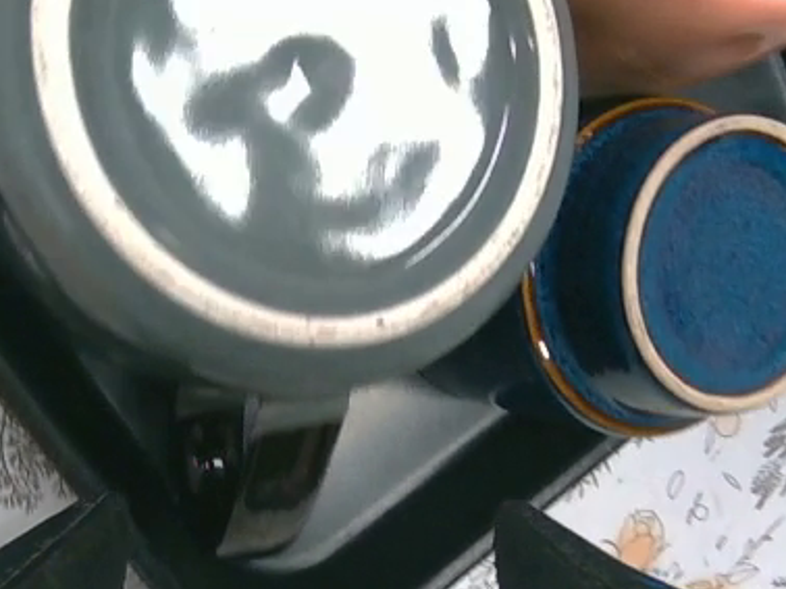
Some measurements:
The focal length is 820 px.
**If I push the navy mug located at (710, 254) from its right side, will it move away from the centre or toward the centre of the photo?**
Toward the centre.

**Of the two ends of the x-interval covering the navy mug located at (710, 254) and the dark grey mug located at (292, 119), which, left or right, is set by the navy mug located at (710, 254)?**
Right.

